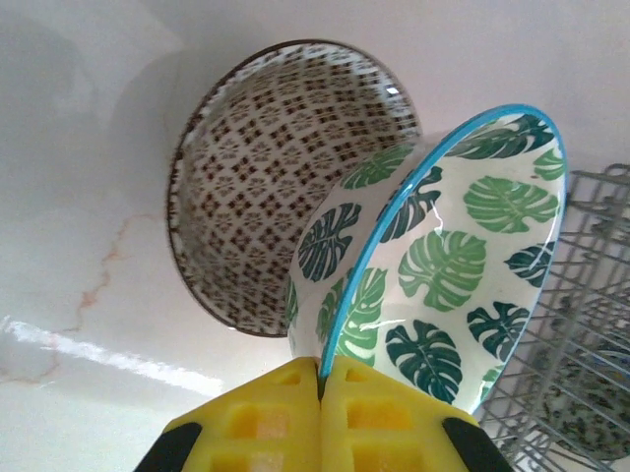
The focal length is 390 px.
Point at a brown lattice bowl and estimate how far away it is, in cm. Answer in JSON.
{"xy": [300, 110], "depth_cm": 18.0}
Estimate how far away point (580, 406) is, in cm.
50.4
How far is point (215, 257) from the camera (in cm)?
16.8
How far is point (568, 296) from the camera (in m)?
0.427
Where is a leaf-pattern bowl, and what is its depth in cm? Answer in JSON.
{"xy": [420, 263], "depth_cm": 16.4}
